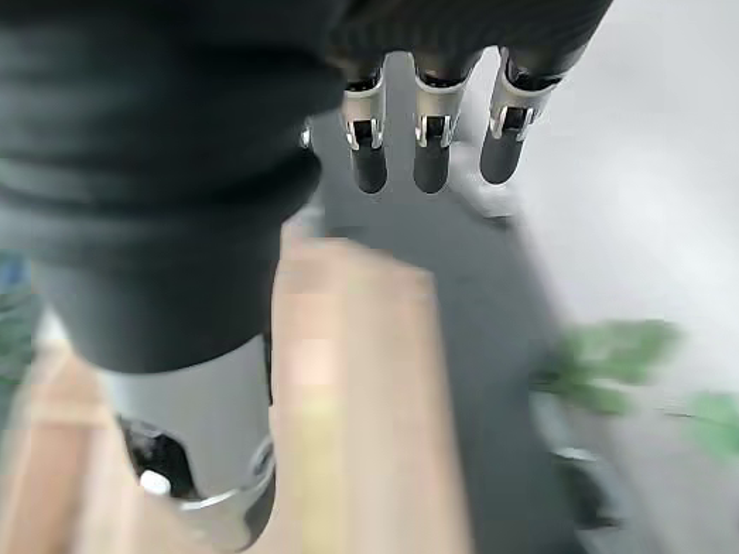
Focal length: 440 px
Depth of the point at [602, 491] from the viewer?
=> 0.623 metres.
Depth of the point at [726, 407] from the viewer?
=> 0.515 metres.
Depth of the point at [623, 430] from the viewer?
=> 0.645 metres.
Depth of the point at [171, 36] from the viewer?
=> 0.045 metres.
Depth of the point at [454, 88] from the viewer?
=> 0.163 metres.
